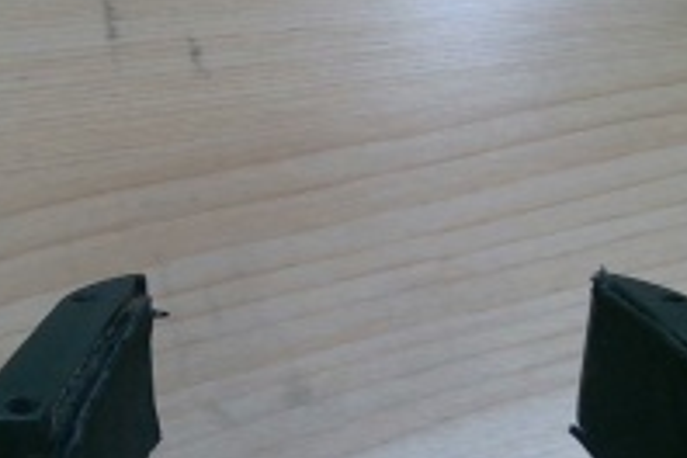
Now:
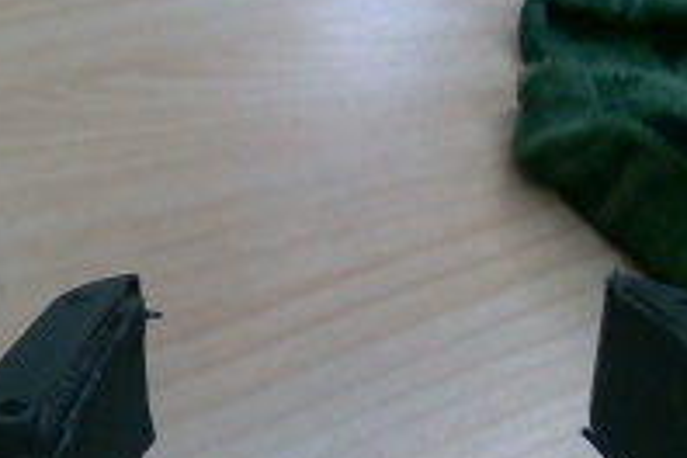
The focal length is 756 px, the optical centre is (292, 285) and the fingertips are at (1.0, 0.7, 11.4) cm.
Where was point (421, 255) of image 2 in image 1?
[628, 94]
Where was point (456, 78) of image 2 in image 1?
out of view
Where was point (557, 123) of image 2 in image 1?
out of view
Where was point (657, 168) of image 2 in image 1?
out of view
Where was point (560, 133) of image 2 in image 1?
out of view
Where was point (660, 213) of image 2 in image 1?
out of view
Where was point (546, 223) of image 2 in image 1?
out of view
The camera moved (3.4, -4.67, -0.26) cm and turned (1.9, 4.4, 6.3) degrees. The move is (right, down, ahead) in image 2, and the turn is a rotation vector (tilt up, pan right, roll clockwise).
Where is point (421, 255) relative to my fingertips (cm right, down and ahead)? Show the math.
Same point in image 1: (628, 94)
Lens distortion: small
With the camera's turn undone = (628, 94) rotated by (-1.9, -4.4, -6.3) degrees = (538, 94)
Shift in y = 94 - 255 = -161 px
Pixels from centre = 94 - 285 = -191 px
Depth = (focal length * move down - pixels from centre * move ahead) / shift = (756 * (-4.67) - (-191) * (-0.26)) / (-161) = (-3530.52 - 49.66) / (-161) = -3580.18 / (-161) = 22.2 cm
Right of the camera = (x - centre x) * depth / focal length = (421 - 292) * 22.2 / 756 = 3.8 cm
Down from the camera = (y - centre y) * depth / focal length = (255 - 285) * 22.2 / 756 = -0.9 cm
Offset = (right, down, depth) - fingertips = (3.8, -0.9, 22.2) - (1.0, 0.7, 11.4) = (2.8, -1.6, 10.8) cm
Between the fingers? no
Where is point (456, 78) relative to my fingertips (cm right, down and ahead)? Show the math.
Same point in image 1: out of view, so can't triangulate
Estimated depth ~ 26.8 cm
Right of the camera = (x - centre x) * depth / focal length = (456 - 292) * 26.8 / 756 = 5.8 cm
Down from the camera = (y - centre y) * depth / focal length = (78 - 285) * 26.8 / 756 = -7.3 cm
Offset = (right, down, depth) - fingertips = (5.8, -7.3, 26.8) - (1.0, 0.7, 11.4) = (4.8, -8.0, 15.4) cm
Between the fingers? no
